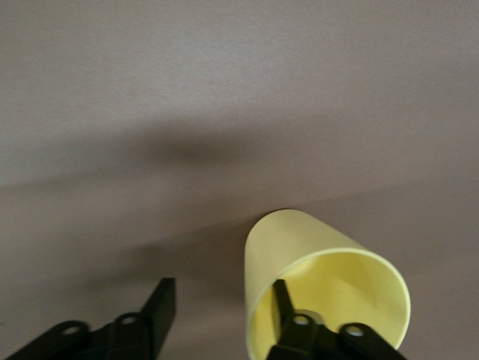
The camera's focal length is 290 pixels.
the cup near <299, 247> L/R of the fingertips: right
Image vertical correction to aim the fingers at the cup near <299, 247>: up
